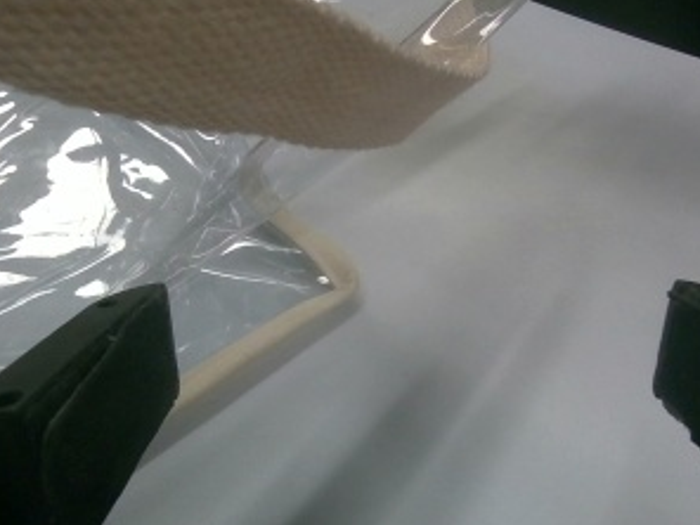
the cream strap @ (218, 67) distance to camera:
6.7 cm
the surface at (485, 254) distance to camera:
23.1 cm
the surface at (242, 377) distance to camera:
16.3 cm
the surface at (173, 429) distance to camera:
14.6 cm
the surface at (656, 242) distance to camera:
26.0 cm
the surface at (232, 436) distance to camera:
15.1 cm
